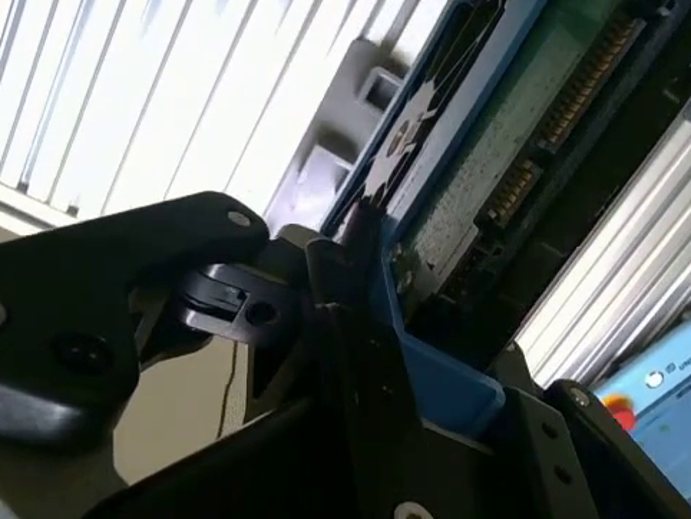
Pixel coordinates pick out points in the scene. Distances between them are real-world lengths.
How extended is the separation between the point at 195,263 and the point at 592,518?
0.236ft

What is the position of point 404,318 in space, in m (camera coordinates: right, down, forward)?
(0.012, 0.012, 0.117)

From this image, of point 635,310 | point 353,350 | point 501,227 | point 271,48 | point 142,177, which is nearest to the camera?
point 353,350

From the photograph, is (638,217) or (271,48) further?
(638,217)

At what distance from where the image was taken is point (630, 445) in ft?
0.339

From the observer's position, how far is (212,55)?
43.2cm

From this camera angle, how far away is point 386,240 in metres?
0.133

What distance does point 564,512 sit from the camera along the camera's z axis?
74 mm

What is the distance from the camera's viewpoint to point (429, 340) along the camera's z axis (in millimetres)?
115

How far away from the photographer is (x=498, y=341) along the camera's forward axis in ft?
0.368

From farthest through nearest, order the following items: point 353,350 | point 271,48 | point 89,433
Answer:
point 271,48, point 353,350, point 89,433

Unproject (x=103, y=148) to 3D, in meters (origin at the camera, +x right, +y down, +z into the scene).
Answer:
(-0.188, -0.086, 0.458)

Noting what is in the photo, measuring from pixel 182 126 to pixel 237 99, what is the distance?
0.048m

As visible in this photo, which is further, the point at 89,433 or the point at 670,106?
the point at 670,106

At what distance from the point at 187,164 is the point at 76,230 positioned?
39.4 cm

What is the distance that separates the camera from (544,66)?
0.111 meters

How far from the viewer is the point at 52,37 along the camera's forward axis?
0.428 metres

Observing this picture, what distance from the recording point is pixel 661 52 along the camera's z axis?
9.8 cm

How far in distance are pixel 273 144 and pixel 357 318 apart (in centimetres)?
38.2

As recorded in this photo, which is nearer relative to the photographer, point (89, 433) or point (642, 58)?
point (89, 433)

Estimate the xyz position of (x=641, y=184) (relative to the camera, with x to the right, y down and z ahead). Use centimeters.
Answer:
(25.4, -6.5, 47.1)

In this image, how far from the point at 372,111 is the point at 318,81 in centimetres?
4.6

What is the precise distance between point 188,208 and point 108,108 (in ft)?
1.281
